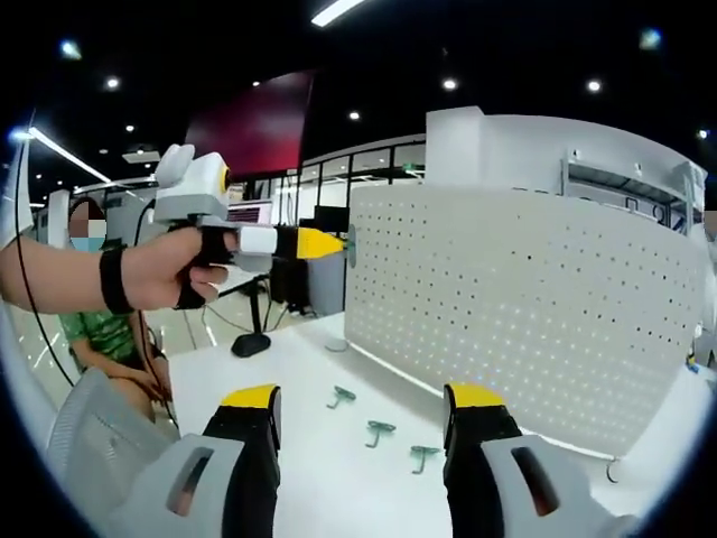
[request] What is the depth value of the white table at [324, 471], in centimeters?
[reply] 23.0 centimeters
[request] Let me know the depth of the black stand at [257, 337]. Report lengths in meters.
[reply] 0.507 meters
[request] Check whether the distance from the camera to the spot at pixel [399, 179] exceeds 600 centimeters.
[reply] no
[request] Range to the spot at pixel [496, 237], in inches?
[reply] 11.6 inches
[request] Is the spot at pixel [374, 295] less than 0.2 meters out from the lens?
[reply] no
